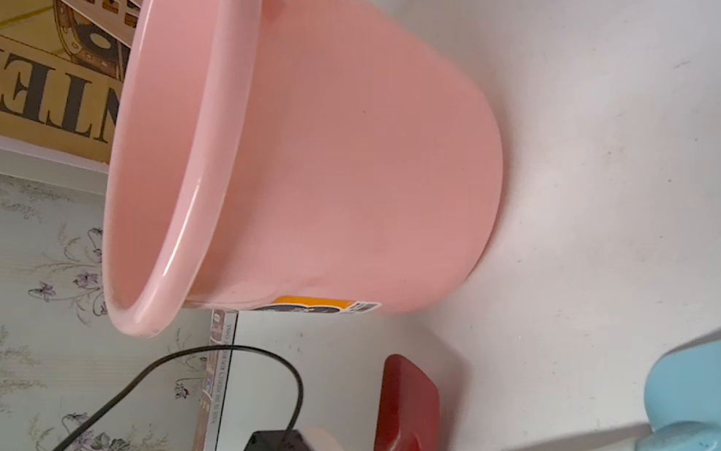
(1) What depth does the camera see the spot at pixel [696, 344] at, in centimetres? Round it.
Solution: Its depth is about 19 cm.
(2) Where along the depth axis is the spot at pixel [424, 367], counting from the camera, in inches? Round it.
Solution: It's 14 in away.
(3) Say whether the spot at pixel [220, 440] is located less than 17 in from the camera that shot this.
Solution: No
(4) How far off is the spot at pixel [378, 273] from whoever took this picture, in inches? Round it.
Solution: 11 in.
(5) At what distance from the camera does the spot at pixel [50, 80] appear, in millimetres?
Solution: 652 mm, roughly.
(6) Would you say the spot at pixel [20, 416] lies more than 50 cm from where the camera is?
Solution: Yes
